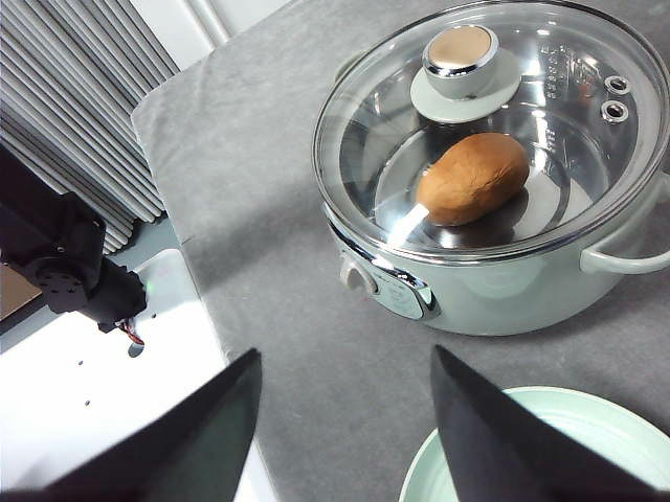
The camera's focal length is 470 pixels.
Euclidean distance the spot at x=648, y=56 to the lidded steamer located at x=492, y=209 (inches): 5.6
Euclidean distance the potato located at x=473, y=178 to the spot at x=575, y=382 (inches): 6.7
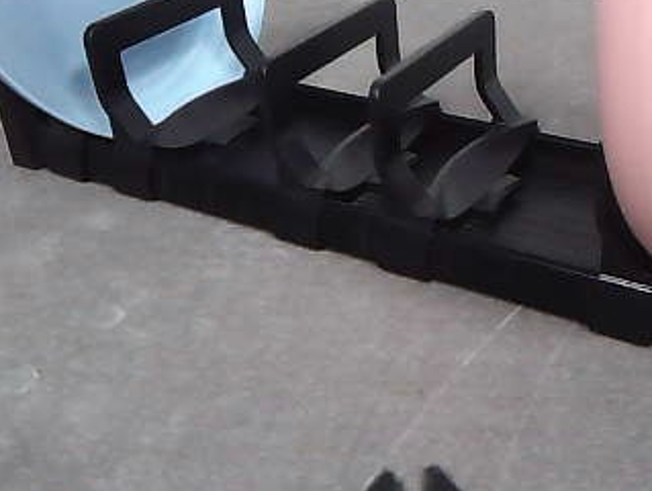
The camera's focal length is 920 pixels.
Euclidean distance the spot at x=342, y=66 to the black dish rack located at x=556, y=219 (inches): 9.1
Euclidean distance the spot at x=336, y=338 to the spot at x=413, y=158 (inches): 5.0
